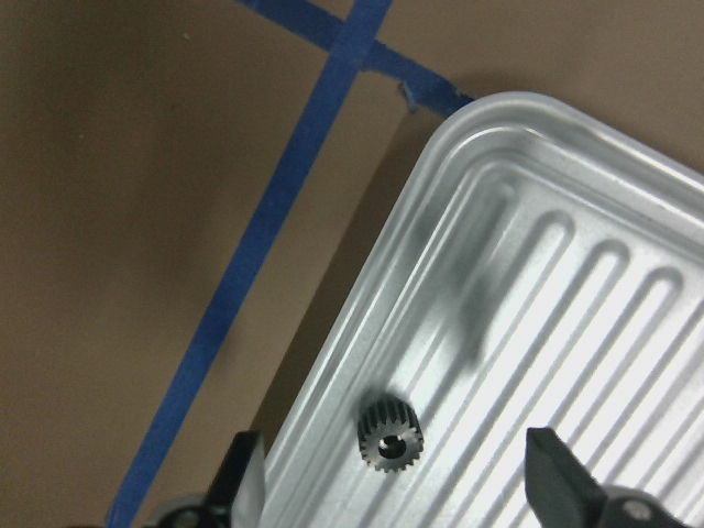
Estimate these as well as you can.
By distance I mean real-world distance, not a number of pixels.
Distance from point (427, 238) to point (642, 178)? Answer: About 66 mm apart.
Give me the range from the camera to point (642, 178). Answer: I'd estimate 153 mm.
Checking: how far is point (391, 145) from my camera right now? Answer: Somewhere near 157 mm.
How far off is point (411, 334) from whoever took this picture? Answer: It's 170 mm away.
